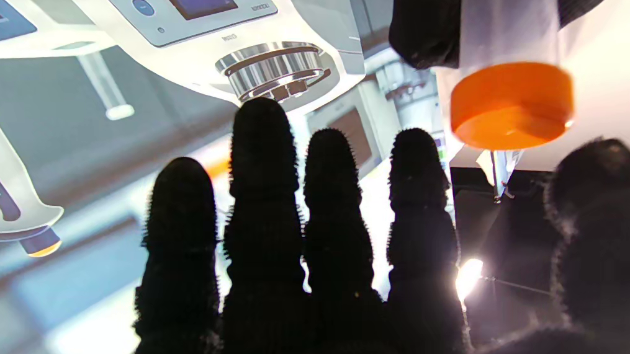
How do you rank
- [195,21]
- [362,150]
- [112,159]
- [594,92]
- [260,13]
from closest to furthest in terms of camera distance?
[112,159] → [195,21] → [260,13] → [362,150] → [594,92]

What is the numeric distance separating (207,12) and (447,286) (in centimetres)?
68.9

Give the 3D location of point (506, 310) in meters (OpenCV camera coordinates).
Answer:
(1.676, 1.170, 2.810)

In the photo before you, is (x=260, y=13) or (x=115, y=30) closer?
(x=115, y=30)

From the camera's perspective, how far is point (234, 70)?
68.7cm

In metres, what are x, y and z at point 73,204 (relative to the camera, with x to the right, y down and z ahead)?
(-0.335, 0.040, 0.495)

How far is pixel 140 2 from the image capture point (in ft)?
1.869

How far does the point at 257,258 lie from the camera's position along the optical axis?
0.287ft

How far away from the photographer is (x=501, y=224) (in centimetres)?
324.4

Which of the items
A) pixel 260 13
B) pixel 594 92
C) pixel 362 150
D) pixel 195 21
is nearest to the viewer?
pixel 195 21

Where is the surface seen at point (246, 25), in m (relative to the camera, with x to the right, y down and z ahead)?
(-0.138, -0.311, 0.716)

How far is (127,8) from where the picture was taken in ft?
1.824

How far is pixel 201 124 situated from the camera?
629mm

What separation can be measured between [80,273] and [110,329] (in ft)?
0.317

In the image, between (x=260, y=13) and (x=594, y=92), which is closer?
(x=260, y=13)

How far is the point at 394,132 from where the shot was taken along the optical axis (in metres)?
1.161

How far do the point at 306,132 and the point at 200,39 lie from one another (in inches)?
12.14

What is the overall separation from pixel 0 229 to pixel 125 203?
0.141 metres

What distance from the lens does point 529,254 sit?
117.47 inches

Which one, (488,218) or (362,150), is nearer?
(362,150)

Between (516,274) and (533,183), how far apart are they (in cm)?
120.7

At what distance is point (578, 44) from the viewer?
301.7cm

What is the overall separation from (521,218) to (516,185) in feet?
1.762
